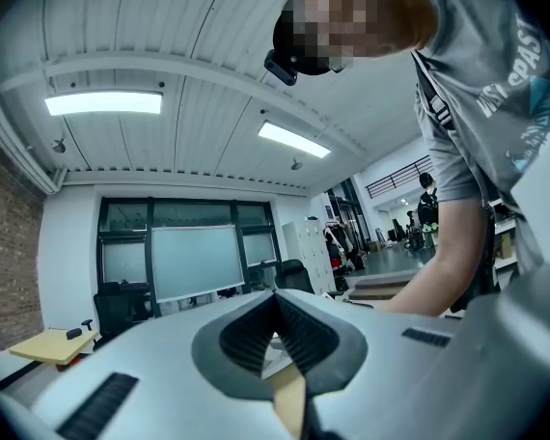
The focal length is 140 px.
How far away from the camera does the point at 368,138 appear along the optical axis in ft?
7.70

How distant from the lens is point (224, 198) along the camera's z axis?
3066 mm

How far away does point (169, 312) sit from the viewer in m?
1.95

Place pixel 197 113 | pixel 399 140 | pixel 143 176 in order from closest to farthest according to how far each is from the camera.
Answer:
pixel 197 113
pixel 143 176
pixel 399 140

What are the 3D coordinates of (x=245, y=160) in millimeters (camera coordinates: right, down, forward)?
(-530, -1073, 2468)

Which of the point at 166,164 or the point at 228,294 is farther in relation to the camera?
the point at 228,294

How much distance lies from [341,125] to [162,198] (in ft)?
11.34

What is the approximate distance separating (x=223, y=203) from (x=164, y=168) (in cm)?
143.8

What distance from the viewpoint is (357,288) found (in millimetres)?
2887

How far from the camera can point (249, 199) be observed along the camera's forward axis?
342.4 cm

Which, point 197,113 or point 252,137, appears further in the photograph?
point 252,137

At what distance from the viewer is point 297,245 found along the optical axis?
2.98 metres

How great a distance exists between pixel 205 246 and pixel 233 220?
2.793ft

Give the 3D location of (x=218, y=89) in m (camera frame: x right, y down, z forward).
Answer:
(-0.598, -1.390, 1.159)

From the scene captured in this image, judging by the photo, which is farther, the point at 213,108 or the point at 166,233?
the point at 166,233

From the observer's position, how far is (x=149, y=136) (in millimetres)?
1369

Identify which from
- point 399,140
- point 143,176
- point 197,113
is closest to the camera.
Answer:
point 197,113

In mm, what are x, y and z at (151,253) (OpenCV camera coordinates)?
(-2120, 584, 2026)

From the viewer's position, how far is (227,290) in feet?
8.63

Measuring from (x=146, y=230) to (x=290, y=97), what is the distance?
9.909 ft

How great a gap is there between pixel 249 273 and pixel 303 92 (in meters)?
3.23

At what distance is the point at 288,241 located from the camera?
321.9 centimetres

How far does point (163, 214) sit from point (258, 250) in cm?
212.1
